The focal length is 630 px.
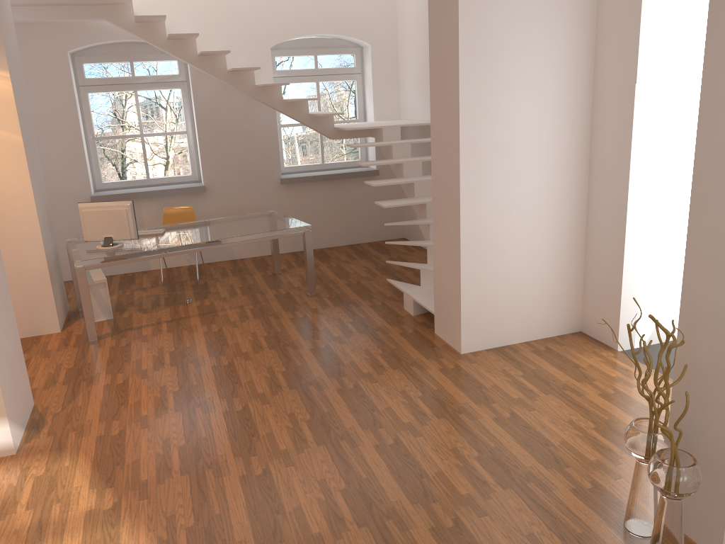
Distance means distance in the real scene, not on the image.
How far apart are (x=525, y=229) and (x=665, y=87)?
1378 mm

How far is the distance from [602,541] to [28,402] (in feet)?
12.3

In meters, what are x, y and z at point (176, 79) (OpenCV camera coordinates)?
(-2.30, -2.38, 7.76)

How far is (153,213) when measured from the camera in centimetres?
775

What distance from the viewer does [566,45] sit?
15.1 ft

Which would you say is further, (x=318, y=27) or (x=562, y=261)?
(x=318, y=27)

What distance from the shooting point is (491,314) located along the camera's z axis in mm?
4971

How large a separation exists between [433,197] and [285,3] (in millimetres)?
3990

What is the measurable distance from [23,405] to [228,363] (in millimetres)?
1456

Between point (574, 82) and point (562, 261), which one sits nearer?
point (574, 82)

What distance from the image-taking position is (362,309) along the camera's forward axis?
6.11 m

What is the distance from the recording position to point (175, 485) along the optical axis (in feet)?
11.4

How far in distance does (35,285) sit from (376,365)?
328cm

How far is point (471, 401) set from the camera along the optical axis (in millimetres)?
4225

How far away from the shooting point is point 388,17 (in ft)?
26.4

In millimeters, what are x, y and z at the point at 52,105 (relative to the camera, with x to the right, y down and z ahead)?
(-3510, -1890, 7115)

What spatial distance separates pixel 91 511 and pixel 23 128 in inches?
145

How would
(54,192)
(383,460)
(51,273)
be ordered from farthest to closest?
1. (54,192)
2. (51,273)
3. (383,460)

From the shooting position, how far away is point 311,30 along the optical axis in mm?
7804

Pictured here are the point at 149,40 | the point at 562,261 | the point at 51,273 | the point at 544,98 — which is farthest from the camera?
the point at 149,40

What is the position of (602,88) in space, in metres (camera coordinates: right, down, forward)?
(1.78, -1.36, 4.65)

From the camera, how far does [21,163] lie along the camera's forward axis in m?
5.46

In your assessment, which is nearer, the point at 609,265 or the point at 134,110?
the point at 609,265
